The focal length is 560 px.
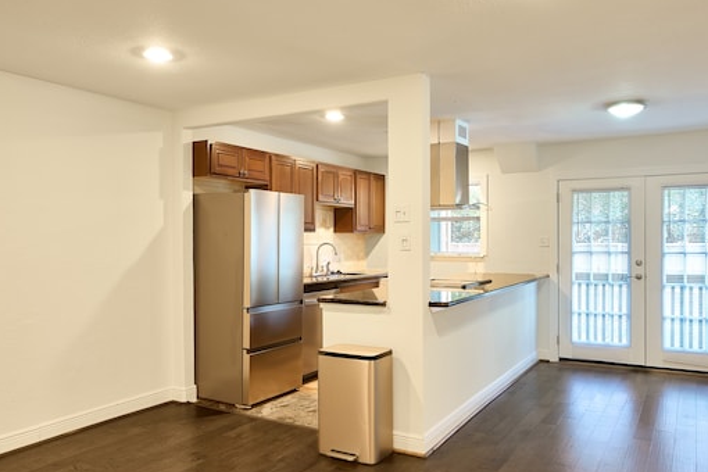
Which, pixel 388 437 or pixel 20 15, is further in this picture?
pixel 388 437

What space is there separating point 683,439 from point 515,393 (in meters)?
1.39

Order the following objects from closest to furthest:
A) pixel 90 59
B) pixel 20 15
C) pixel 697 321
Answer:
pixel 20 15 < pixel 90 59 < pixel 697 321

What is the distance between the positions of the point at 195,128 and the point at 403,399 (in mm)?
2716

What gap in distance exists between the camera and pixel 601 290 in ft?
18.7

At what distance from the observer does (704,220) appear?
522 centimetres

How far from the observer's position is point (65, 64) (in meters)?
3.44

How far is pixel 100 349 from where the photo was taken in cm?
413

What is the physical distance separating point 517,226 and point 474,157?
3.13 ft

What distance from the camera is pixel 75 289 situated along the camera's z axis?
3974 millimetres

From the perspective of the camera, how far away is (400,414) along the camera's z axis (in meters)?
3.49

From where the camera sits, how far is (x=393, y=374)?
11.5 ft

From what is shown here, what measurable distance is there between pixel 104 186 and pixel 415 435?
2.79 metres

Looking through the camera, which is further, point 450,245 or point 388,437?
point 450,245

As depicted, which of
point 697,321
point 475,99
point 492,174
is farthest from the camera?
point 492,174

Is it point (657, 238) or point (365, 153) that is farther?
point (365, 153)

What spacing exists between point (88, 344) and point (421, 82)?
2.92 m

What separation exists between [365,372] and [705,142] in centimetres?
416

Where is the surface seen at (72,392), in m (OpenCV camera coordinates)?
(-1.92, 1.07, 3.95)

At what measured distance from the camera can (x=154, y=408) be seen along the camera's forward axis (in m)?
4.46

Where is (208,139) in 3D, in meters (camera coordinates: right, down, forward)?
(-1.23, -0.82, 4.88)

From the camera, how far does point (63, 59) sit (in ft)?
11.0

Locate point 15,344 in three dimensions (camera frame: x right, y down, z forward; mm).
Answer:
(-2115, 685, 3628)
